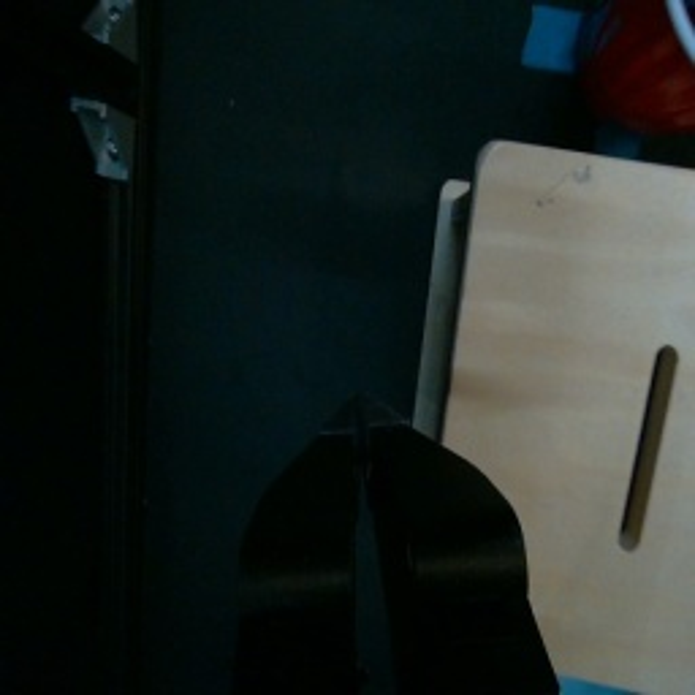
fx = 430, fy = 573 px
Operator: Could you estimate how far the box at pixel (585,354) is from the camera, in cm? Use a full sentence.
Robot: The box at pixel (585,354) lies at roughly 16.2 cm from the camera.
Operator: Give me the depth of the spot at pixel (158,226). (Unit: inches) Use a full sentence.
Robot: The camera sees the spot at pixel (158,226) at a depth of 11.5 in.
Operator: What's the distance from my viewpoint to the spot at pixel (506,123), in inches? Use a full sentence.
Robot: The distance from the camera to the spot at pixel (506,123) is 10.5 in.
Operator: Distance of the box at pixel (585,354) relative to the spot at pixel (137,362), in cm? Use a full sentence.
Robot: Measured point to point, the spot at pixel (137,362) and the box at pixel (585,354) are 27.2 cm apart.
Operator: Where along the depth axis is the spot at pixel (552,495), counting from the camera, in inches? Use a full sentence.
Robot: The estimated depth of the spot at pixel (552,495) from the camera is 6.6 in.
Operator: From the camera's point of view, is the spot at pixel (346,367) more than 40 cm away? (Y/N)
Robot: N.
